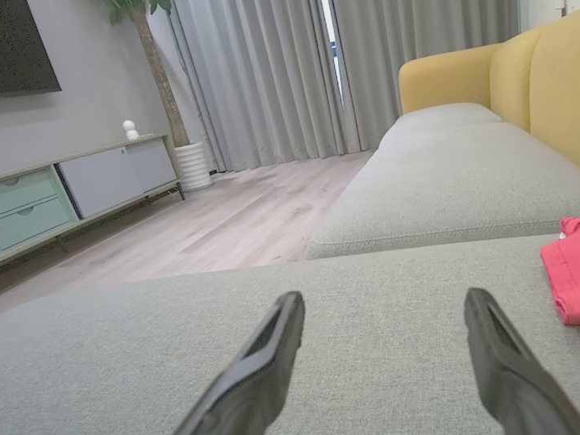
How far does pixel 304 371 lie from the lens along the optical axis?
27.7 cm

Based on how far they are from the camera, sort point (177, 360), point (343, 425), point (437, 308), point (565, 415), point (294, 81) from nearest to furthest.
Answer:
point (565, 415) → point (343, 425) → point (437, 308) → point (177, 360) → point (294, 81)

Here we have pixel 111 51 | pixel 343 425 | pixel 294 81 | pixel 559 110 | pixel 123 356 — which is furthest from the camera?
pixel 294 81

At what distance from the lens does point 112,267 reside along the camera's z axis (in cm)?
206.4

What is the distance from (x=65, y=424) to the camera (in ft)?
1.011

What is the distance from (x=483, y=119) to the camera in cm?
157.1

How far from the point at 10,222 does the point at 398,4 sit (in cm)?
300.6

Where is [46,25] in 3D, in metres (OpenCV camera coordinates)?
(-1.462, -1.161, 2.911)

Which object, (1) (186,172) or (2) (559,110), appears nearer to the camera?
(2) (559,110)

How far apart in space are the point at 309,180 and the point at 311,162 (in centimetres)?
82.8

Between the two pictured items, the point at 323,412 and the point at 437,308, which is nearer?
the point at 323,412

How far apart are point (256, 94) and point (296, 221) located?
2.264 metres

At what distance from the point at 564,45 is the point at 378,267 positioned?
3.084 ft

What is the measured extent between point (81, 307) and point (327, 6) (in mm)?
3549

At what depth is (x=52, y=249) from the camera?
104.82 inches

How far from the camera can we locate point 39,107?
9.105ft

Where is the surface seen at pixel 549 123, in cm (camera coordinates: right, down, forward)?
(75.9, -28.7, 108.5)

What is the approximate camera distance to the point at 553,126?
1.046 metres

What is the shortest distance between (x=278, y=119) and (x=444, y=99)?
1785 millimetres

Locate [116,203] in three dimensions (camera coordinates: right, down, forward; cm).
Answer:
(-103.6, -6.9, 273.8)

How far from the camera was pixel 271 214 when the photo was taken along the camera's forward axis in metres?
2.300

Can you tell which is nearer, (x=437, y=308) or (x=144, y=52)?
(x=437, y=308)

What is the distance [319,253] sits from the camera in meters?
0.681
